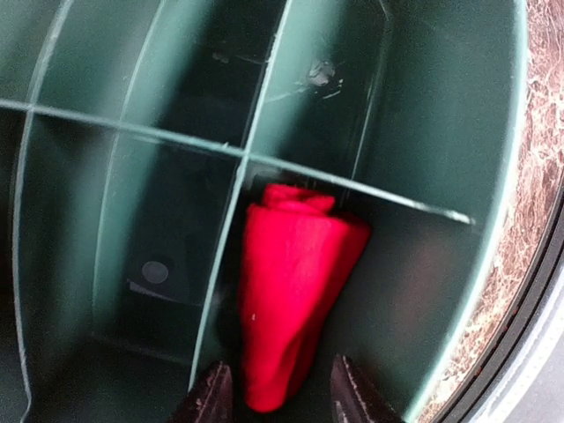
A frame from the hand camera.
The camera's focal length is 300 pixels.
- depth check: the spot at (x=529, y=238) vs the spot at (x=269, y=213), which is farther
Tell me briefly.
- Farther: the spot at (x=529, y=238)
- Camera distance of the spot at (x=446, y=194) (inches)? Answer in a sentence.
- It's roughly 3.0in from the lens.
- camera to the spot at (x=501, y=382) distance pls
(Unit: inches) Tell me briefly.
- 7.4in, roughly.
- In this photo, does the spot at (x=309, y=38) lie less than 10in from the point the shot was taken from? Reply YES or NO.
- YES
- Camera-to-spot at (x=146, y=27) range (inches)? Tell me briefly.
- Roughly 4.5in.
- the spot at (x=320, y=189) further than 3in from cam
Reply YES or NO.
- YES
